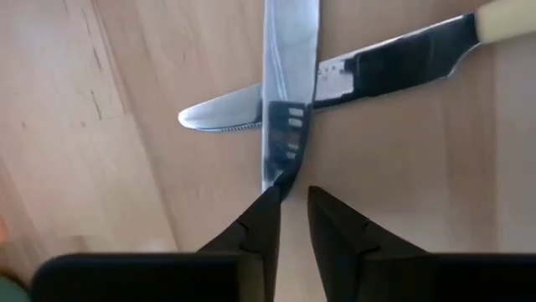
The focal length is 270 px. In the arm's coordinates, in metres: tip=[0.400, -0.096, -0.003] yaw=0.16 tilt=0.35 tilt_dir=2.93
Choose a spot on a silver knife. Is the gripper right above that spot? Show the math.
Silver knife: at (291, 15)
Going straight down, the gripper lands at: (295, 200)
Offset right in the picture ≈ 0.000 m
Offset up in the picture ≈ 0.067 m
Picture right, in the arm's axes = (cos(yaw), sin(yaw)) = (cos(0.16), sin(0.16)) = (0.987, 0.159)
Picture up, in the arm's axes = (-sin(yaw), cos(yaw)) = (-0.159, 0.987)
Move = offset right × picture right + offset up × picture up = 0.000 × (0.987, 0.159) + 0.067 × (-0.159, 0.987) = (-0.011, 0.066) m
New position = tip + move = (0.400, -0.096) + (-0.011, 0.066) = (0.389, -0.030) m
Length of the move = √((-0.011)² + 0.066²) = 0.067 m
Lined up (within 0.02 m)? 0.067 ≥ 0.02, so no
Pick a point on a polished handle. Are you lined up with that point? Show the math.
Polished handle: at (505, 16)
Going straight down, the gripper lands at: (295, 200)
Offset right in the picture ≈ 0.059 m
Offset up in the picture ≈ 0.062 m
Picture right, in the arm's axes = (cos(yaw), sin(yaw)) = (cos(0.16), sin(0.16)) = (0.987, 0.159)
Picture up, in the arm's axes = (-sin(yaw), cos(yaw)) = (-0.159, 0.987)
Move = offset right × picture right + offset up × picture up = 0.059 × (0.987, 0.159) + 0.062 × (-0.159, 0.987) = (0.048, 0.071) m
New position = tip + move = (0.400, -0.096) + (0.048, 0.071) = (0.448, -0.025) m
Length of the move = √(0.048² + 0.071²) = 0.086 m
Lined up (within 0.02 m)? 0.086 ≥ 0.02, so no
